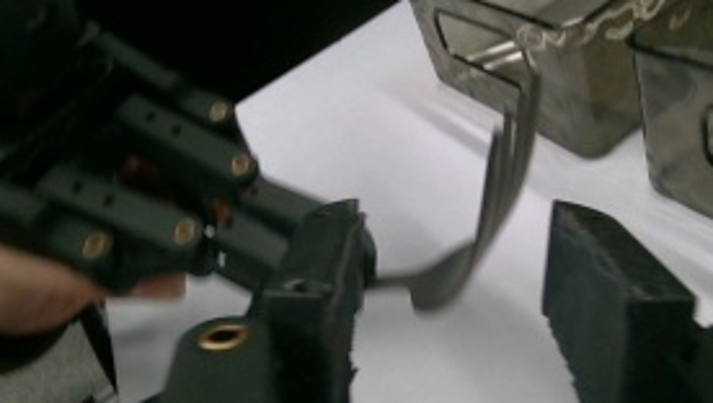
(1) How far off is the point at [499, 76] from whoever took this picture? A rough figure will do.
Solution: About 30 cm.
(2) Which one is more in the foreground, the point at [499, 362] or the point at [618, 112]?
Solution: The point at [499, 362].
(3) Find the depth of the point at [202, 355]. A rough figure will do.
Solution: About 7 cm.
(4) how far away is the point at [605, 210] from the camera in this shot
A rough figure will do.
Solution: About 24 cm.
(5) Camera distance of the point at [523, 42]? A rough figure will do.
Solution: About 25 cm.
